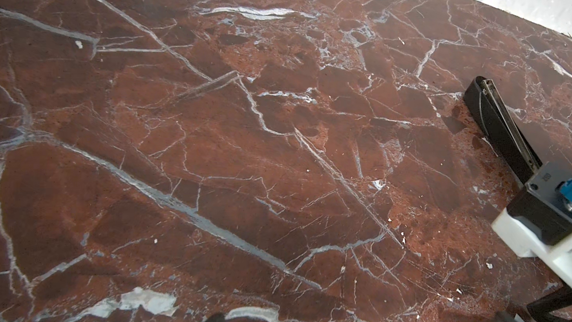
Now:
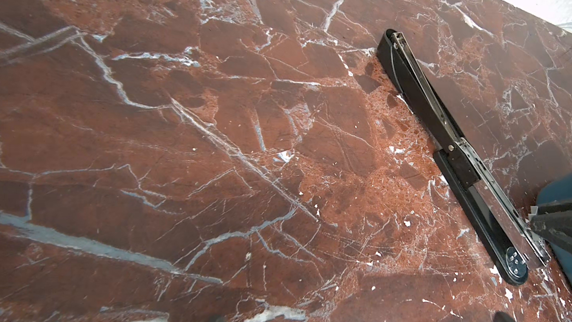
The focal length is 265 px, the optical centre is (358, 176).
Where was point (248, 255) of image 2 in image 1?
[343, 268]
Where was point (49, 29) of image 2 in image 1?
[221, 73]
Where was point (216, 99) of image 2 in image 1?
[327, 130]
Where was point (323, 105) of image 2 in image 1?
[413, 142]
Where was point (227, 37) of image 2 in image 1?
[338, 80]
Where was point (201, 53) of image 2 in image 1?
[318, 93]
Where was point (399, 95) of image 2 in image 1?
[484, 137]
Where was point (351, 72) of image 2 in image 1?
[439, 114]
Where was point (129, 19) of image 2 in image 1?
[271, 65]
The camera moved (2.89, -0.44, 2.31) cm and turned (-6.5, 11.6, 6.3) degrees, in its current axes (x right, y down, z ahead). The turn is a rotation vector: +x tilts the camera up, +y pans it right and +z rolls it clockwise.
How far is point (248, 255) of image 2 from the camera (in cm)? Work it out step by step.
Match in image 1: (343, 268)
Lens distortion: small, but non-square pixels can throw off triangulation
Depth ≈ 18.6 cm
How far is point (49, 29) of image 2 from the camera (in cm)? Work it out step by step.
Match in image 1: (221, 73)
Lens distortion: small, but non-square pixels can throw off triangulation
Depth ≈ 18.6 cm
